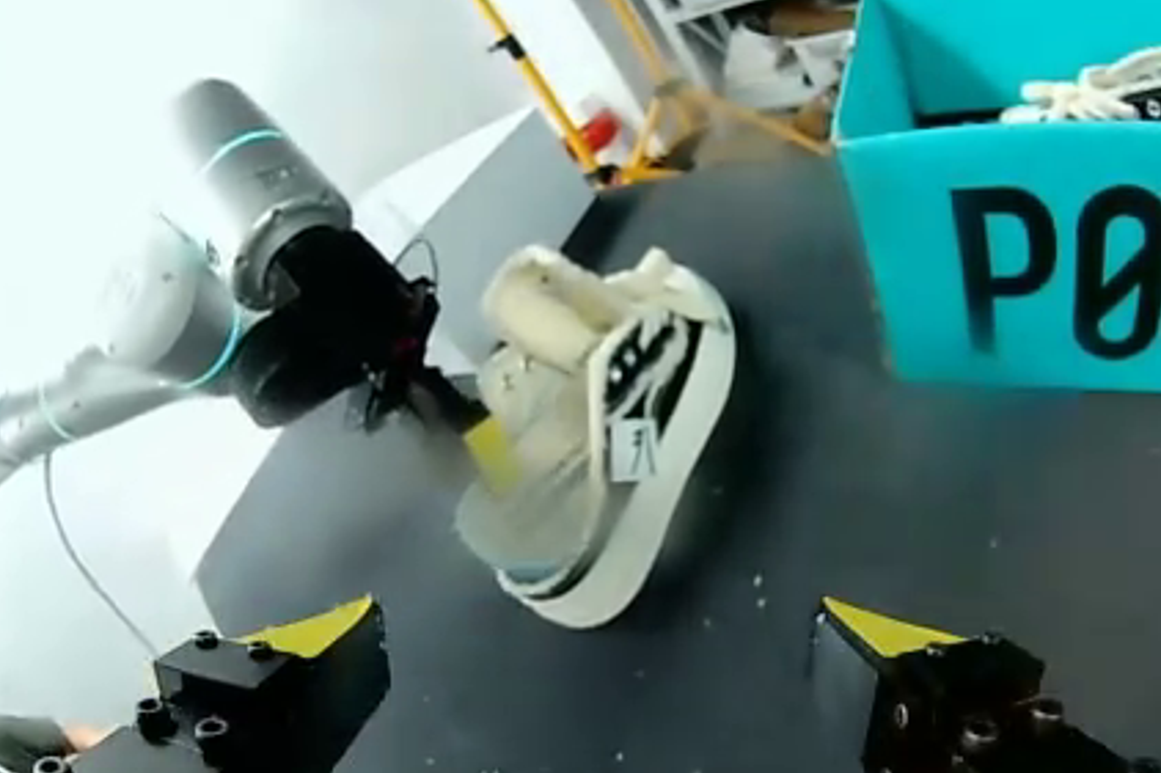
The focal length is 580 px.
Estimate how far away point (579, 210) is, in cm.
66.6
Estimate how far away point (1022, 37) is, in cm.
29.6
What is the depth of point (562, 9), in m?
1.90
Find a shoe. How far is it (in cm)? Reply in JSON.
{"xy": [609, 380], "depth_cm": 30.0}
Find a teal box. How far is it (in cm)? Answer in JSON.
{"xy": [1035, 251], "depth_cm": 19.6}
